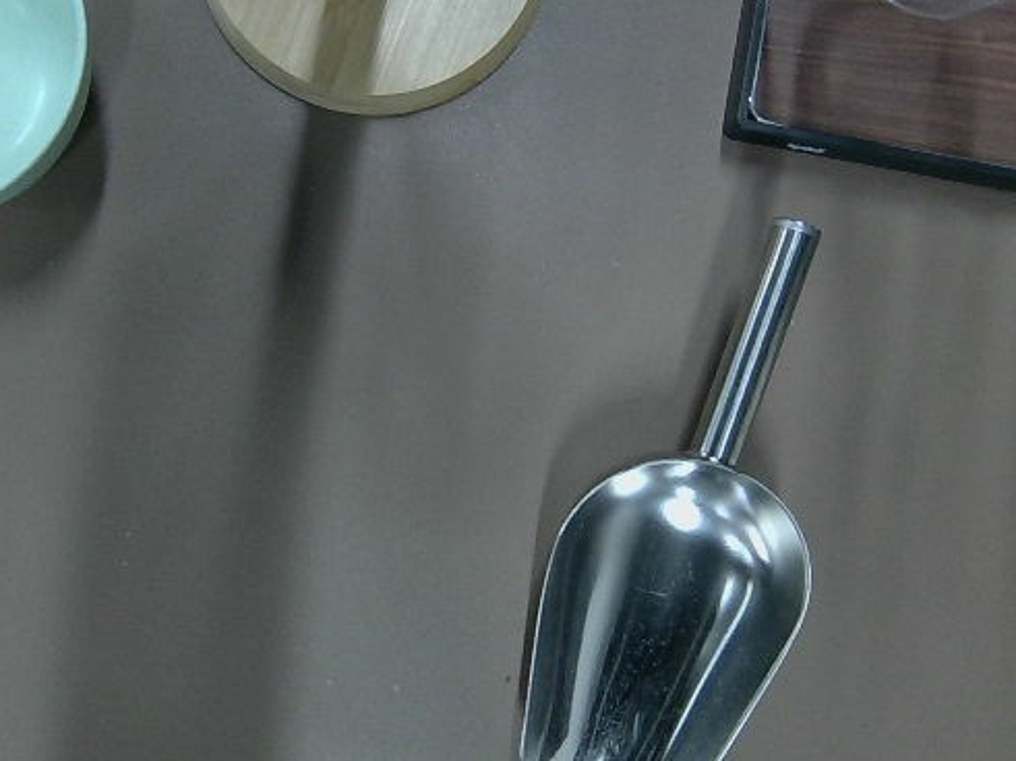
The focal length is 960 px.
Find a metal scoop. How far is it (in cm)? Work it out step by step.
Location: (671, 609)
Endpoints: (621, 473), (810, 568)
Size in pixels = sqrt((810 - 621)^2 + (568 - 473)^2) = 212 px
Physical size ≈ 7.8 cm
Depth = focal length * physical size / size in pixels = 960 * 7.8 / 212 = 35.3 cm
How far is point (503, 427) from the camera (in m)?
0.397
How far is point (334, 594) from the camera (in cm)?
39.0
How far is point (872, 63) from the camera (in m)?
0.407
